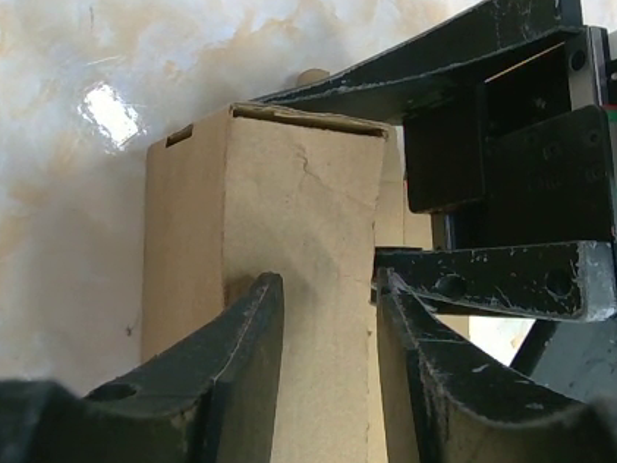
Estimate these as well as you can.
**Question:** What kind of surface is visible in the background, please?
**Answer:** A shiny, pale floor or tabletop

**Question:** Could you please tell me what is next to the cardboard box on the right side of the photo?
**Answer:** A black mechanical frame with protruding arms is next to the box on its right.

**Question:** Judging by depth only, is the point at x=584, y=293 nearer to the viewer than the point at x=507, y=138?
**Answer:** Yes.

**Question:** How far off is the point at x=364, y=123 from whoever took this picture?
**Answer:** 162 mm.

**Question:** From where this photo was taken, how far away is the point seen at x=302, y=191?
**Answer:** 156 mm.

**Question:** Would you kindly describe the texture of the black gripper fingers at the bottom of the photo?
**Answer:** The black gripper fingers have a ridged texture.

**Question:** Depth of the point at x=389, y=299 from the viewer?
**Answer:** 121 mm.

